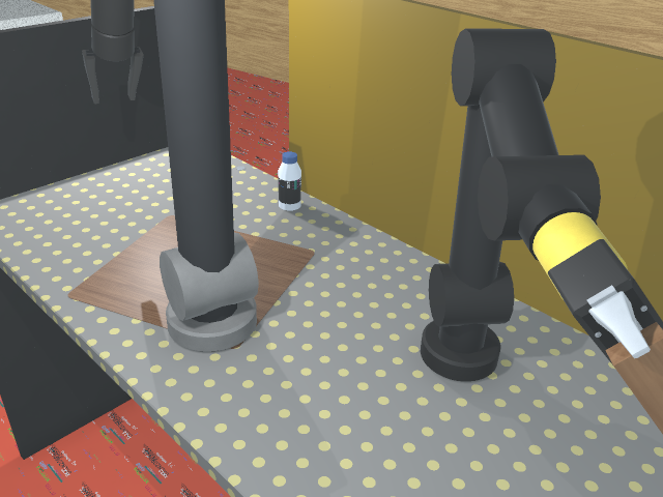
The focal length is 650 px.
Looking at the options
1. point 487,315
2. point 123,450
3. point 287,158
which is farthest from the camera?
point 123,450

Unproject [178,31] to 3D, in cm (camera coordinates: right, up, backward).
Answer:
(-17.2, 24.5, -73.9)

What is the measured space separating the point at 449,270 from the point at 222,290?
0.322 metres

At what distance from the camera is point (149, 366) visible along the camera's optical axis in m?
0.947

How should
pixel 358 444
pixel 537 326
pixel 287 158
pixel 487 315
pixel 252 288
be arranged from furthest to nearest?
1. pixel 287 158
2. pixel 537 326
3. pixel 252 288
4. pixel 487 315
5. pixel 358 444

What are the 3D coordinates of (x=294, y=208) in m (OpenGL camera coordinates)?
(-0.076, 0.082, -1.347)

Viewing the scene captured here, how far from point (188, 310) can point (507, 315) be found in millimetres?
444

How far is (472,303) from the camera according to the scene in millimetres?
880

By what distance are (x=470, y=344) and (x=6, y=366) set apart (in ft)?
3.856

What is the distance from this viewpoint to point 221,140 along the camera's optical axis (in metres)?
0.830

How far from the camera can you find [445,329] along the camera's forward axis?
938 mm

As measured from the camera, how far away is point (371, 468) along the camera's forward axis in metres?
0.806

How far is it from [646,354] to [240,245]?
613 millimetres

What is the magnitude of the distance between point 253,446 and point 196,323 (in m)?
0.226

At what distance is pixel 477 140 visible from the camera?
79.4 cm

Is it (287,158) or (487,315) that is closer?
(487,315)

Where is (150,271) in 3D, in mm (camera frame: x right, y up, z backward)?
(-316, -41, -1144)

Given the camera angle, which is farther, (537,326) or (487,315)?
(537,326)

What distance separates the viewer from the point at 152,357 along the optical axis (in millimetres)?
962

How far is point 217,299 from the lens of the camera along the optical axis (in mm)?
944

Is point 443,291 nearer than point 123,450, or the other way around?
point 443,291

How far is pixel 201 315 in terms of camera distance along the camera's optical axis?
3.185ft

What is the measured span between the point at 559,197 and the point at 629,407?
1.435ft
